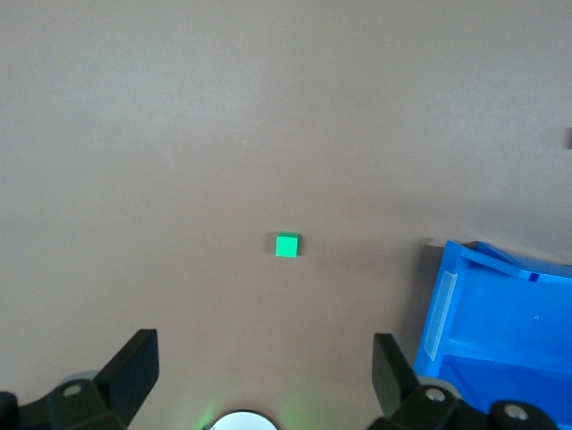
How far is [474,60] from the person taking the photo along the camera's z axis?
575 mm

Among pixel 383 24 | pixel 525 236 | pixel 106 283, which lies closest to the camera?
pixel 383 24

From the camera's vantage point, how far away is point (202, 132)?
2.020 ft

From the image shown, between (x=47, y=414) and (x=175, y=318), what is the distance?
616 mm

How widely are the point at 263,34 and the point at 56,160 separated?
416 mm

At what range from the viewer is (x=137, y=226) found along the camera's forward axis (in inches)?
25.72

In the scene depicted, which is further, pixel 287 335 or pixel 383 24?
pixel 287 335

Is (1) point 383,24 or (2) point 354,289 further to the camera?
(2) point 354,289

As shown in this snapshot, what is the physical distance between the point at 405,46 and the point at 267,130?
256 millimetres

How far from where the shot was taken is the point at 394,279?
25.58 inches

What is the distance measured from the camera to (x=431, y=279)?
25.41 inches

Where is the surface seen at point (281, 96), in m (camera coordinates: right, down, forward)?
(-0.007, -0.193, 0.599)

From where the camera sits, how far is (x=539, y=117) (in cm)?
59.2

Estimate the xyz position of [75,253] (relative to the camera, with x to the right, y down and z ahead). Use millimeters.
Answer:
(-387, 71, 669)

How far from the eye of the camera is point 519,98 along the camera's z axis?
0.59m

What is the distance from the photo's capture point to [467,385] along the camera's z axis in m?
0.59

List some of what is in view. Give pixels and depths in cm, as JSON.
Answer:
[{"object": "blue bin", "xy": [512, 312], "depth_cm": 64.4}]

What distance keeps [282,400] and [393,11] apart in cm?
71.3
